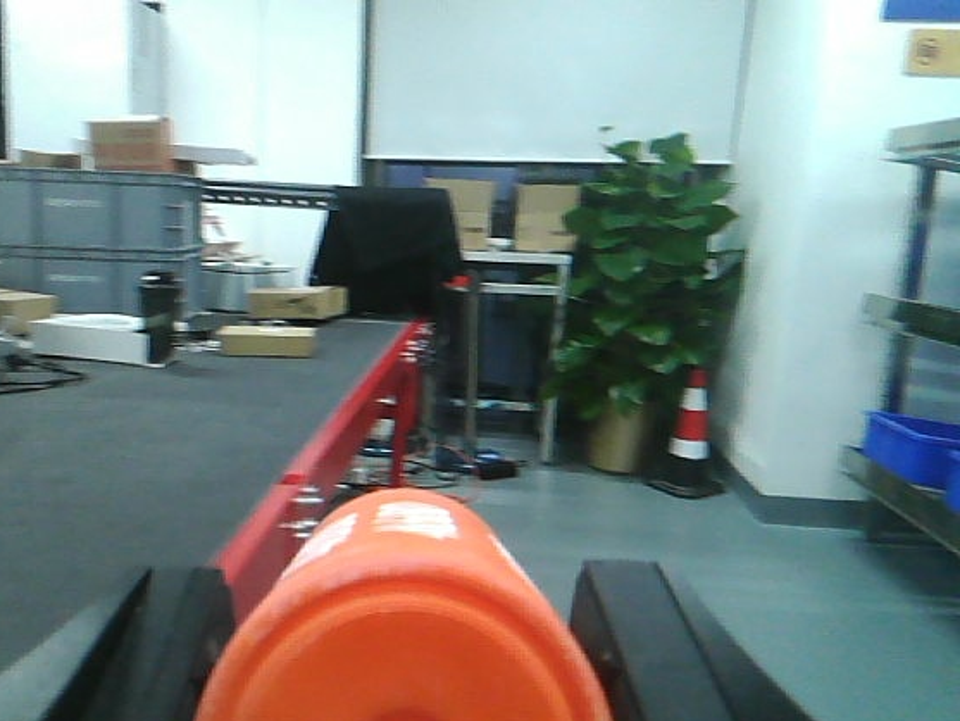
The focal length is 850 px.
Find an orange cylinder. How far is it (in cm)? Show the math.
Position in the image: (402, 689)
Endpoints: (223, 658), (583, 658)
Apparent size = 583 − 223 = 360 px
Physical size ≈ 3.8 cm
Distance = focal length × physical size / apparent size = 850 × 3.8 / 360 = 9.0 cm
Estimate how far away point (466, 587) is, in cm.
9.0
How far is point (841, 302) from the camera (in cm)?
369.8
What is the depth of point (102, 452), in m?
1.236
